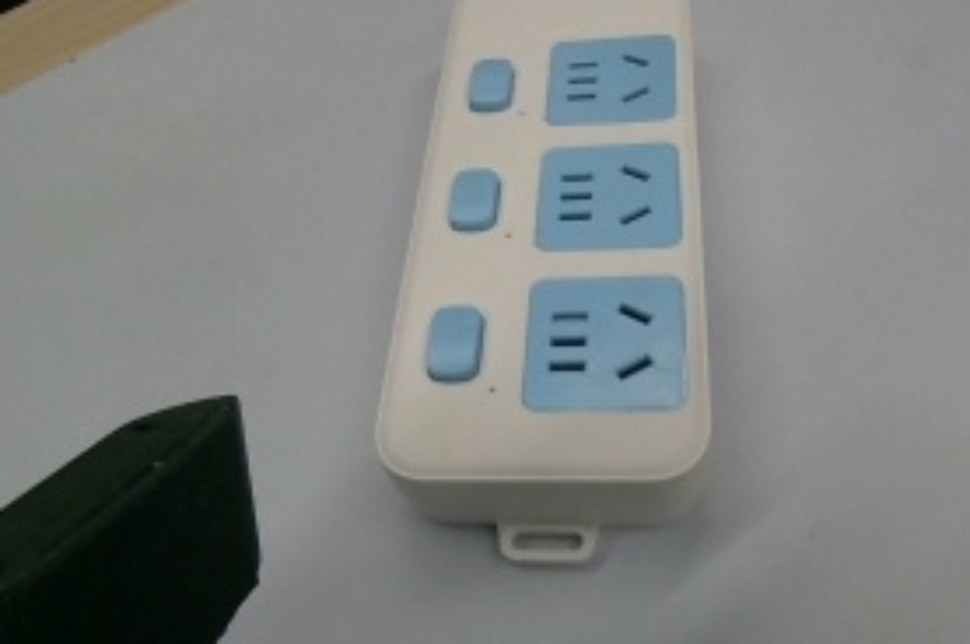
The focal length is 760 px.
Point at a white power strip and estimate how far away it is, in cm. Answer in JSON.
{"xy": [544, 442], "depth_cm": 15.5}
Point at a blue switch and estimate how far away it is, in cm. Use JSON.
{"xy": [453, 344], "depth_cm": 16.6}
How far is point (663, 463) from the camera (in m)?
0.150
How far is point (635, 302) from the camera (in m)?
0.168
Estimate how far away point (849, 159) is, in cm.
22.0
